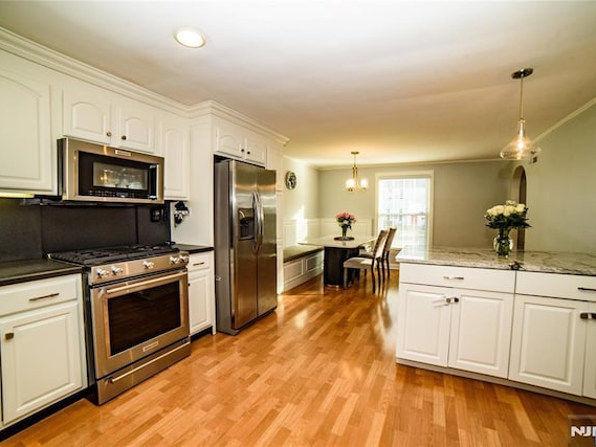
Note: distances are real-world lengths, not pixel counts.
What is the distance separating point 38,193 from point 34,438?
146cm

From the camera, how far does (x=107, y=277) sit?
1.85 metres

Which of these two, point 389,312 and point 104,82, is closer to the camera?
point 104,82

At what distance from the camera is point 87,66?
6.68ft

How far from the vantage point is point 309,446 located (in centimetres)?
151

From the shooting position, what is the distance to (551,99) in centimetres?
261

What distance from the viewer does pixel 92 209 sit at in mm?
2390

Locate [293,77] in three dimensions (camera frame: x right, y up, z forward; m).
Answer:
(-0.03, 1.16, 2.21)

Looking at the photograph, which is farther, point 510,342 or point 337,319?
point 337,319

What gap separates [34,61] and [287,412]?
2.81 metres

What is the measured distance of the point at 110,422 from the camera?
1.69m

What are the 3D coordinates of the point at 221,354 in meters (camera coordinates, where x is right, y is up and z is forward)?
(-0.69, -1.18, 2.50)

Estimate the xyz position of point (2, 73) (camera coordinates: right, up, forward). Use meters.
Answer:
(-1.80, 0.91, 1.70)

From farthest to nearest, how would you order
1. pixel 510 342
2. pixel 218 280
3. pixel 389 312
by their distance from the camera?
pixel 389 312
pixel 218 280
pixel 510 342

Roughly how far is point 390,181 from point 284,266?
3494mm

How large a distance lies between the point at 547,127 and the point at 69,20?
4.72m

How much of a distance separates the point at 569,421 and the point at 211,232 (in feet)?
9.98

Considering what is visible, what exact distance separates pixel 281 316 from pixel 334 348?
3.03 ft

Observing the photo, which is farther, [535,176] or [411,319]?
[535,176]

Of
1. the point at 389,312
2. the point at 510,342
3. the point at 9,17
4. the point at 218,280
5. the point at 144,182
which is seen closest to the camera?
the point at 9,17

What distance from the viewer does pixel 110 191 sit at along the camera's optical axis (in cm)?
214

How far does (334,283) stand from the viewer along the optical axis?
15.5 ft

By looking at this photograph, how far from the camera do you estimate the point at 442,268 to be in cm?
214
